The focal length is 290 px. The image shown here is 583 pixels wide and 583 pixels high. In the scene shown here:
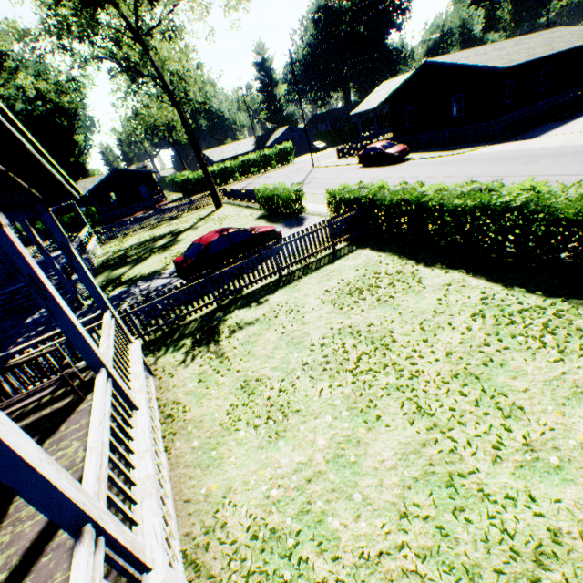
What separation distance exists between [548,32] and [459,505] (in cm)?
4667

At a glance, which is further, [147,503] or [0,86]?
[0,86]

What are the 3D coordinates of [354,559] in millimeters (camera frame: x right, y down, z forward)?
(739, 3131, 3402)

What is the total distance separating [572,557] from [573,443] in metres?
1.36

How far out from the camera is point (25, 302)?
15.7 metres

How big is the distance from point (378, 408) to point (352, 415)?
0.45 m

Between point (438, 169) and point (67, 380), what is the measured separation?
21.1 m

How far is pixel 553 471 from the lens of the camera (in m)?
3.64

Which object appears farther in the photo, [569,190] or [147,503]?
[569,190]

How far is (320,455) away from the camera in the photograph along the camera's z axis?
15.0 feet

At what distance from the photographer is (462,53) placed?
84.9 ft

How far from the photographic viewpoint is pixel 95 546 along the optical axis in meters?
2.46

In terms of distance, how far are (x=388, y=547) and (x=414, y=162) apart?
81.5ft

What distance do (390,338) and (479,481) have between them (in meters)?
3.03

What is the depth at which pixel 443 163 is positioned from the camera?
65.0ft

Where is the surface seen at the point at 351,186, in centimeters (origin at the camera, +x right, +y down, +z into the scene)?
(269, -474, 1312)

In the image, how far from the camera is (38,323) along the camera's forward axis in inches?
519

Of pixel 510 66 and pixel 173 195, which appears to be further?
pixel 173 195

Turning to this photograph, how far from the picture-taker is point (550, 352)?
5.11m

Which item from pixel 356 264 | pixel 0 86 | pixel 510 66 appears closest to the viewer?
pixel 356 264

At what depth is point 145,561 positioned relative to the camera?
2850 millimetres

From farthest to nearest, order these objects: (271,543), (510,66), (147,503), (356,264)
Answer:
(510,66) > (356,264) > (271,543) > (147,503)

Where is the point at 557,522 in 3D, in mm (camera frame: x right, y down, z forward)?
(2953, 2559, 3230)
